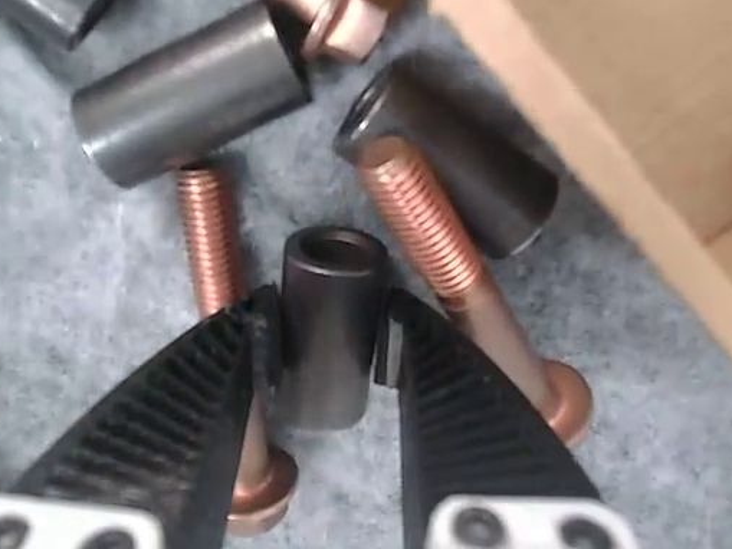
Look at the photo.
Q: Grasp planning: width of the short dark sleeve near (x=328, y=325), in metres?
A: approximately 0.016 metres
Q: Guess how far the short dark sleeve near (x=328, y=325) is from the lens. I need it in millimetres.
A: approximately 107 millimetres
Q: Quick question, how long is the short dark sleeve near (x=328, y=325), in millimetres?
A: approximately 36 millimetres
